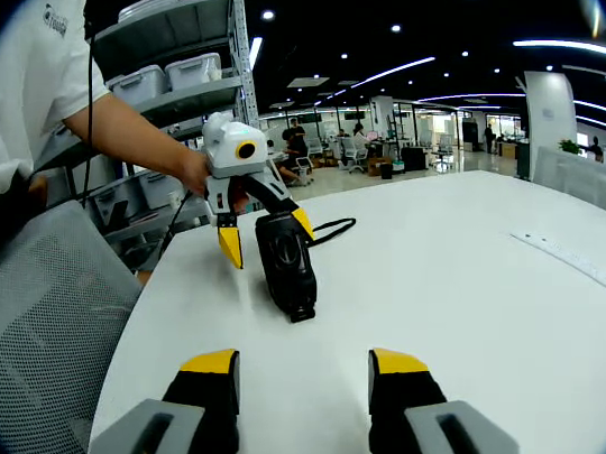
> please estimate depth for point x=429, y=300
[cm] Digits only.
19.9
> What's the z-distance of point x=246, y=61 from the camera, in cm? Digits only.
82.5
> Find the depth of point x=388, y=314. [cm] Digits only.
19.5
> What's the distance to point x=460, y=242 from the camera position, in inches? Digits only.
11.4
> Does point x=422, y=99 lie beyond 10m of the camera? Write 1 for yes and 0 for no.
0
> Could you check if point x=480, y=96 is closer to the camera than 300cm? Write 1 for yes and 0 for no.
0
